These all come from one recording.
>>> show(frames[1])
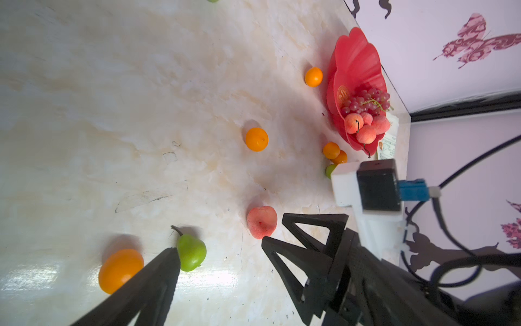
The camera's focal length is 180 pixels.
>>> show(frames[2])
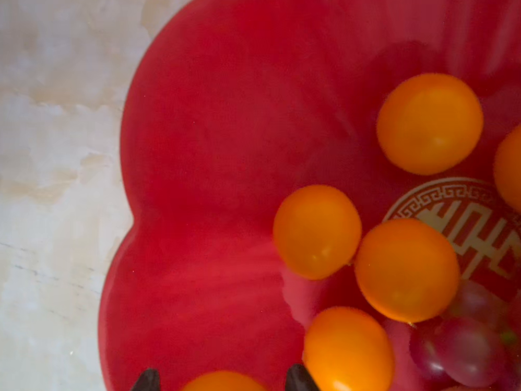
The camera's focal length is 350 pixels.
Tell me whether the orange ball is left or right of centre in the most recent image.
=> right
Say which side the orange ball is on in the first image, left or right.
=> left
